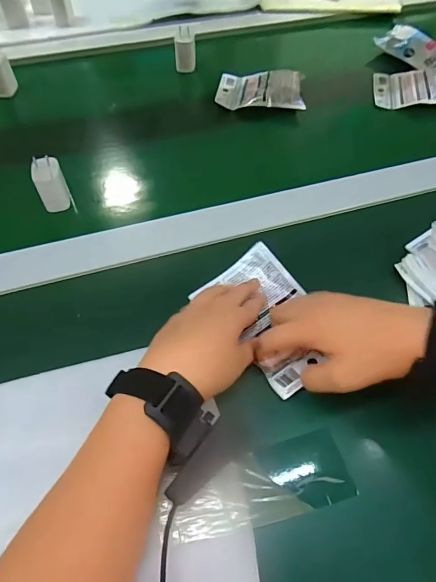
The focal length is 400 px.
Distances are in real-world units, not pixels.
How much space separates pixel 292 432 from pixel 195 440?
0.097 meters

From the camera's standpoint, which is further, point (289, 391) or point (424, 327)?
point (289, 391)

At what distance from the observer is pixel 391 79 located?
650 mm

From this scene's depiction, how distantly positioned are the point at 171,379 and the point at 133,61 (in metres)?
0.647

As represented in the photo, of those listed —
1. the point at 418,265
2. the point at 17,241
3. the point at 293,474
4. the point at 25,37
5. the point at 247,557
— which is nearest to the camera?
the point at 247,557

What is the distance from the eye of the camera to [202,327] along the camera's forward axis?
1.071 ft

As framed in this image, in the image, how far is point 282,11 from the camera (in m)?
0.741

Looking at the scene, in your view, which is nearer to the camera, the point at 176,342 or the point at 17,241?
the point at 176,342

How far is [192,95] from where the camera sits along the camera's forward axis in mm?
740

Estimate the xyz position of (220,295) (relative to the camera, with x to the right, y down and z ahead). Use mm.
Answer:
(3, 4, 372)

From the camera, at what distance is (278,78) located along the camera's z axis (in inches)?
23.91

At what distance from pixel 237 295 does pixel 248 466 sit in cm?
14.9

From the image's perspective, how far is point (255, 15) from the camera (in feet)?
2.430

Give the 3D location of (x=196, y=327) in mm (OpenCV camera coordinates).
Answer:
(-18, 29, 326)

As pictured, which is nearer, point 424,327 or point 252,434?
point 424,327

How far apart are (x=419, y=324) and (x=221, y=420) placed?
169mm

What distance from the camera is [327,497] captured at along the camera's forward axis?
31.4 centimetres

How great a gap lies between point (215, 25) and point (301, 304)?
620mm

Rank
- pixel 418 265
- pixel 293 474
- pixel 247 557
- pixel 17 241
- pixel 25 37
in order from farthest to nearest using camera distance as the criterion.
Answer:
1. pixel 17 241
2. pixel 25 37
3. pixel 418 265
4. pixel 293 474
5. pixel 247 557

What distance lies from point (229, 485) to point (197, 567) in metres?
0.056

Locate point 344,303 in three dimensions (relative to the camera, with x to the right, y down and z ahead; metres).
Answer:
(0.104, 0.010, 0.332)

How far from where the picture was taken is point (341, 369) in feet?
1.002

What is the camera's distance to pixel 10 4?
66.3cm
